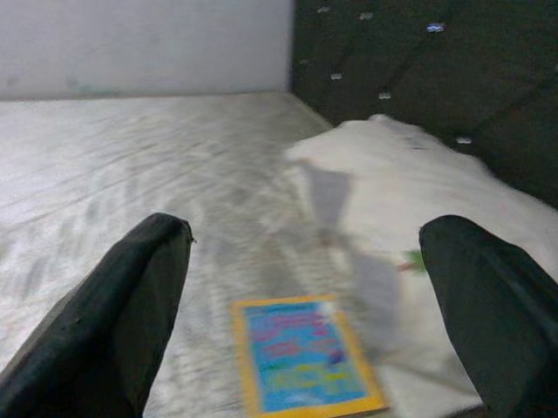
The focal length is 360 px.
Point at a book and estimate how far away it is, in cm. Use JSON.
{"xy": [305, 367], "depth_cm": 44.8}
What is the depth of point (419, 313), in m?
0.424
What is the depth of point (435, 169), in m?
0.568
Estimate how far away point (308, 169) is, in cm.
71.2
